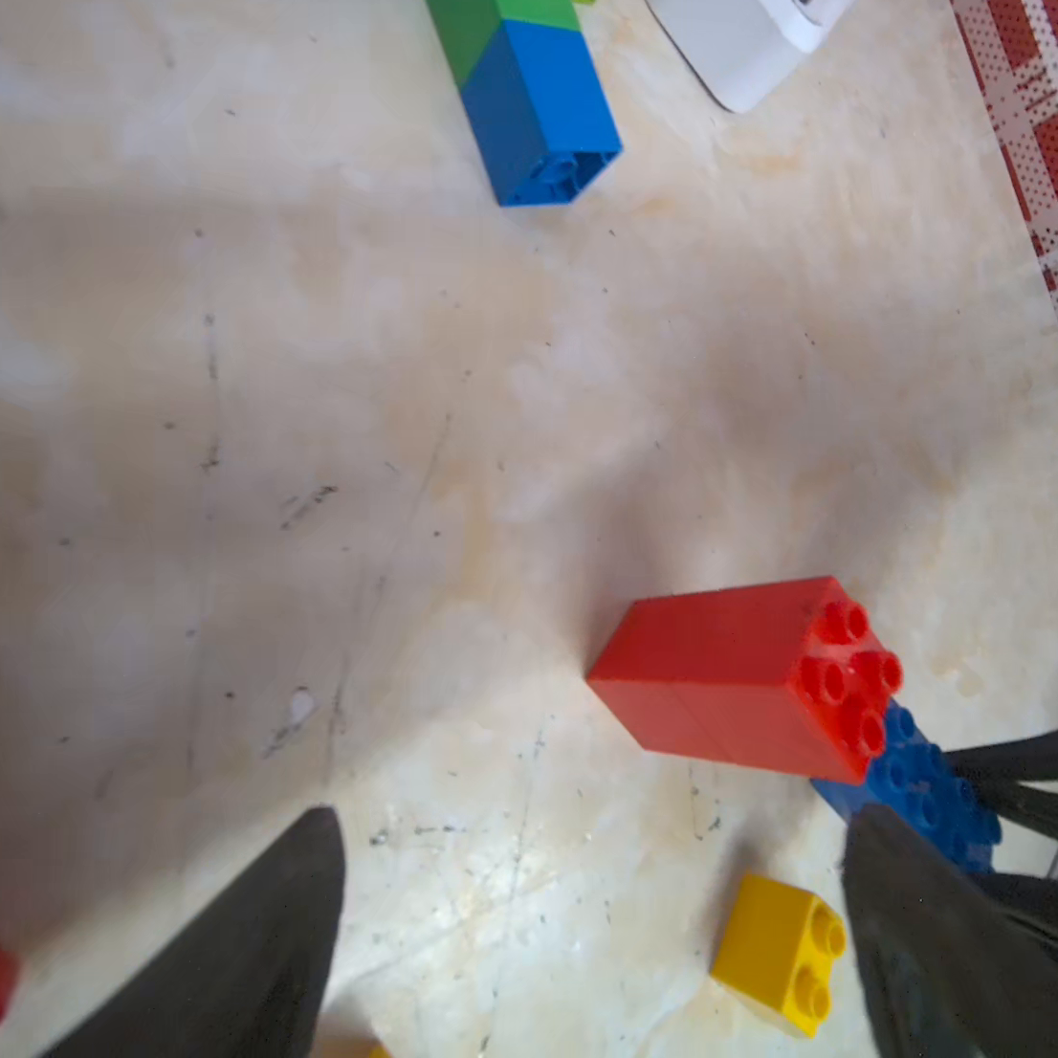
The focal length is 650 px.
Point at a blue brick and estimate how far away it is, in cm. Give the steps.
Pixel: (536, 103)
Endpoints: (474, 133), (601, 90)
Apparent span = sqrt((601 - 474)^2 + (133 - 90)^2) = 134 px
Physical span ≈ 4.2 cm
Distance from the camera = focal length * physical span / apparent span = 650 * 4.2 / 134 = 20.4 cm
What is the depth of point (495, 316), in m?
0.204
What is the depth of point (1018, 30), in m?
0.537
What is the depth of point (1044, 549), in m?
0.420
